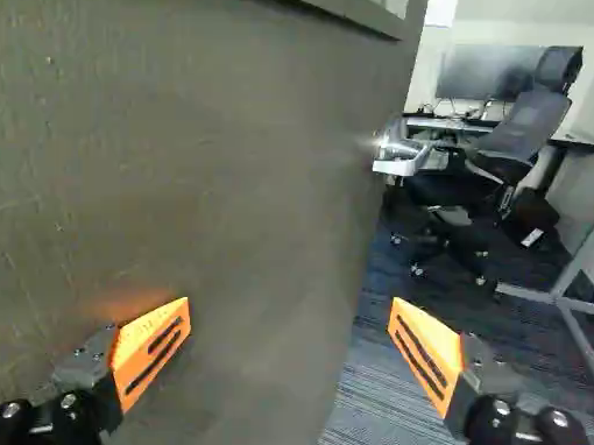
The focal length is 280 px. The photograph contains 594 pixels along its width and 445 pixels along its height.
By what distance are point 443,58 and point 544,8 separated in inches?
26.78

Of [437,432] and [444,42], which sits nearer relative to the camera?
[437,432]

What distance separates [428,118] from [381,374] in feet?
7.13

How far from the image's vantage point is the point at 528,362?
1.27 m

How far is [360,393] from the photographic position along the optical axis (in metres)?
1.09

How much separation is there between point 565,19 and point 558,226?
1.46 m

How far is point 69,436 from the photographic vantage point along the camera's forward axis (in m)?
0.08

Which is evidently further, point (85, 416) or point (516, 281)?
point (516, 281)

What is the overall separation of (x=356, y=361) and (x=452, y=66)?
2.32 meters

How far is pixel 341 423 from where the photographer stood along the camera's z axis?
3.226ft

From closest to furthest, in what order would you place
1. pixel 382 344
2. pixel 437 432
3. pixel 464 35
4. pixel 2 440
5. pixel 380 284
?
pixel 2 440
pixel 437 432
pixel 382 344
pixel 380 284
pixel 464 35

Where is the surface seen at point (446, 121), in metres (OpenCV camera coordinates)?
(1.191, -0.799, 2.374)

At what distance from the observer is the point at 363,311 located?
148.4 centimetres

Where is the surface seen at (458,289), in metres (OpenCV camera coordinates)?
(0.956, 0.404, 1.694)

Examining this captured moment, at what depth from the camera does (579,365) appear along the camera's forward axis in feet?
4.18

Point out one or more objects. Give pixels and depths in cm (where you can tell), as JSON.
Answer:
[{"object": "silver handle", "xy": [400, 161]}, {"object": "metal-framed stand", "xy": [581, 306], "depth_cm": 150.2}, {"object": "monitor", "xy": [490, 72], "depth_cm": 225.7}, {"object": "office chair", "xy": [490, 161]}]

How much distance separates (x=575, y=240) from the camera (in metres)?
1.97

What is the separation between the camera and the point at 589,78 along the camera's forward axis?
218.0 centimetres
